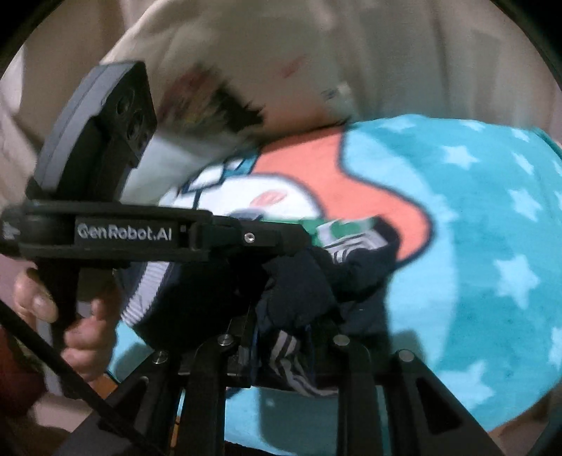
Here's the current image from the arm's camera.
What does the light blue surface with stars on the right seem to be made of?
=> It seems to be made of printed fabric.
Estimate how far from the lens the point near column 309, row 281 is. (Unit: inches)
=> 4.5
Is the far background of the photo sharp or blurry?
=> The far background is blurry and out of focus.
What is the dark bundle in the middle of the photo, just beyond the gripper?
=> It is a bunched-up dark garment with some pale stripes.
